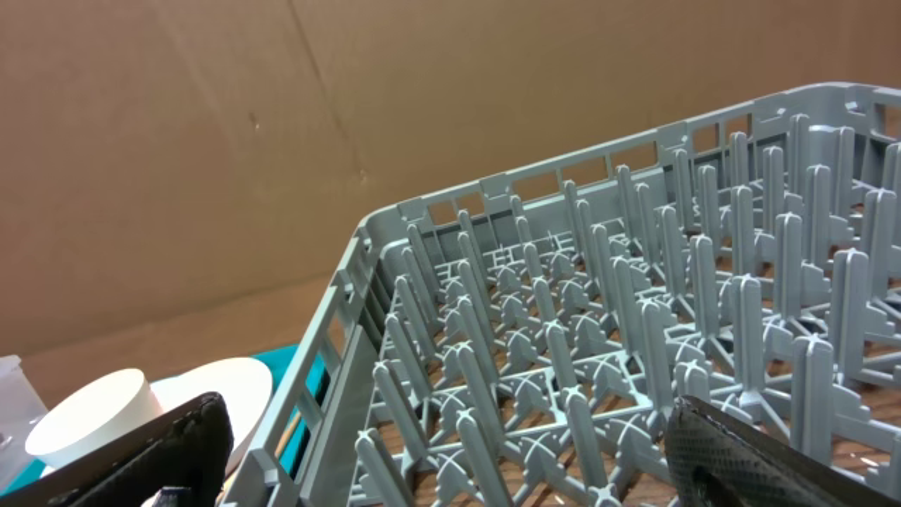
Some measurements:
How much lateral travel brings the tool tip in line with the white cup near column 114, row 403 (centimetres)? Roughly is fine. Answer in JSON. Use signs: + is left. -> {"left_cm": 24}
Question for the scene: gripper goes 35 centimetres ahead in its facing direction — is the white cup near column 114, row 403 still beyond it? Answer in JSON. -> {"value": false}
